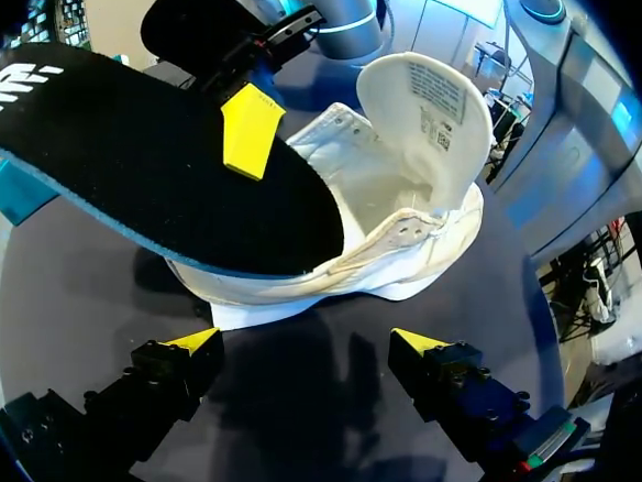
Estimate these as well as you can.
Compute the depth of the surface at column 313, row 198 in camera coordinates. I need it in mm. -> From the viewpoint of this photo, the surface at column 313, row 198 is 123mm away.
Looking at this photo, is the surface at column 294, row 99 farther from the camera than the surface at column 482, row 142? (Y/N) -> Y
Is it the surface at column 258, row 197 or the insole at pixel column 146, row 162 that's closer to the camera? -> For the surface at column 258, row 197 versus the insole at pixel column 146, row 162, closer to the camera is the insole at pixel column 146, row 162.
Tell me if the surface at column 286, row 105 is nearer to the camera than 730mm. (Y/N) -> Y
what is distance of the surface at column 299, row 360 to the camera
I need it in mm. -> From the viewpoint of this photo, the surface at column 299, row 360 is 162mm away.
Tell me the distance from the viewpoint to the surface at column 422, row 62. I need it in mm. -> Seen from the camera, the surface at column 422, row 62 lies at a depth of 73mm.
